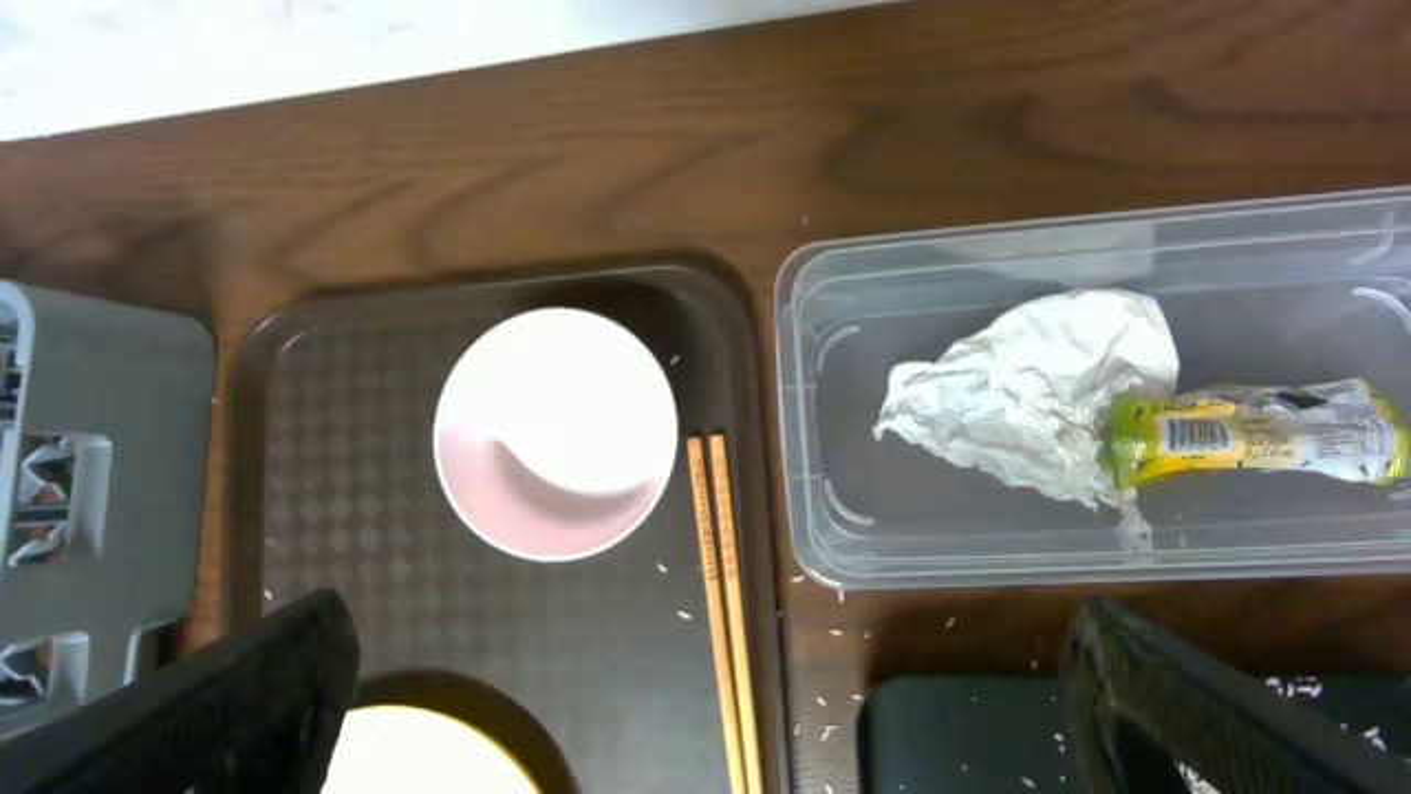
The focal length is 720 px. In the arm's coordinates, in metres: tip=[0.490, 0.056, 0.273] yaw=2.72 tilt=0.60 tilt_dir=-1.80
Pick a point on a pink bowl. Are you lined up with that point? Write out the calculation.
Pink bowl: at (556, 409)
Spot straight below the gripper: (774, 548)
Error right in the picture ≈ -0.112 m
Error up in the picture ≈ 0.071 m
Picture right, in the arm's axes = (cos(yaw), sin(yaw)) = (cos(2.72), sin(2.72)) = (-0.912, 0.409)
Picture up, in the arm's axes = (-sin(yaw), cos(yaw)) = (-0.409, -0.912)
Move = error right * picture right + error up * picture up = -0.112 * (-0.912, 0.409) + 0.071 * (-0.409, -0.912) = (0.073, -0.111) m
New position = tip + move = (0.490, 0.056) + (0.073, -0.111) = (0.563, -0.055) m
Length of the move = sqrt(0.073^2 + (-0.111)^2) = 0.133 m
Lined up (within 0.02 m)? 0.133 >= 0.02, so no
